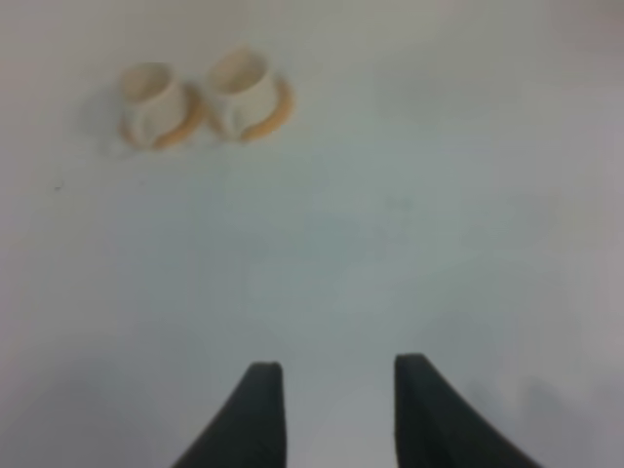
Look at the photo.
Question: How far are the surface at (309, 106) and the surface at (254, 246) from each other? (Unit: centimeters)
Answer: about 15.1 centimeters

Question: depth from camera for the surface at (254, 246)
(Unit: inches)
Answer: about 16.8 inches

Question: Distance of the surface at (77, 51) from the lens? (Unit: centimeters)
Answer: about 60.2 centimeters

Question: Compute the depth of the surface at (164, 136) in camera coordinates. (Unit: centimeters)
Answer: about 50.5 centimeters

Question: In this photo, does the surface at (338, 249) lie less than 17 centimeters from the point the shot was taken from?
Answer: no

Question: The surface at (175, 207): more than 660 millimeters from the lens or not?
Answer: no

